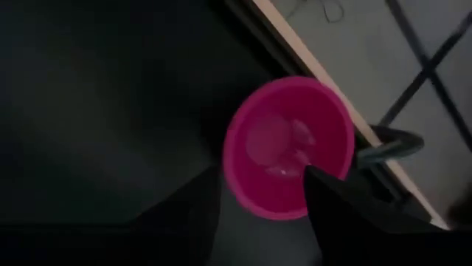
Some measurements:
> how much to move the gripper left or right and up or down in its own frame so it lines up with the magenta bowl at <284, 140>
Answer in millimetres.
right by 33 millimetres, down by 30 millimetres
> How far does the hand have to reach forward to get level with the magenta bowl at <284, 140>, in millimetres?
114 millimetres
